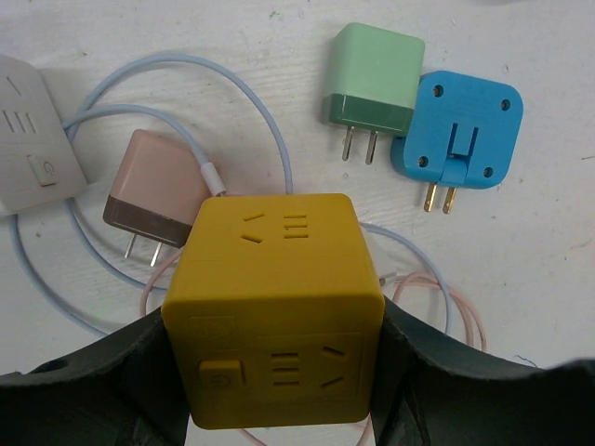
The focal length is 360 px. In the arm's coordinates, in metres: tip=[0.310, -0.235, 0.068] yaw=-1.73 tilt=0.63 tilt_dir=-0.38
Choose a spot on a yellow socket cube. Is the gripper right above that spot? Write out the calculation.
Yellow socket cube: at (274, 279)
Going straight down, the gripper lands at: (283, 285)
Offset right in the image ≈ -0.007 m
Offset up in the image ≈ 0.020 m
Image right, in the arm's axes = (cos(yaw), sin(yaw)) = (cos(-1.73), sin(-1.73)) = (-0.159, -0.987)
Image up, in the arm's axes = (-sin(yaw), cos(yaw)) = (0.987, -0.159)
Move = offset right × image right + offset up × image up = -0.007 × (-0.159, -0.987) + 0.020 × (0.987, -0.159) = (0.021, 0.004) m
Goal = tip + move = (0.310, -0.235) + (0.021, 0.004) = (0.331, -0.231) m
Distance to move = √(0.021² + 0.004²) = 0.021 m
Lined up (within 0.02 m)? 0.021 ≥ 0.02, so no
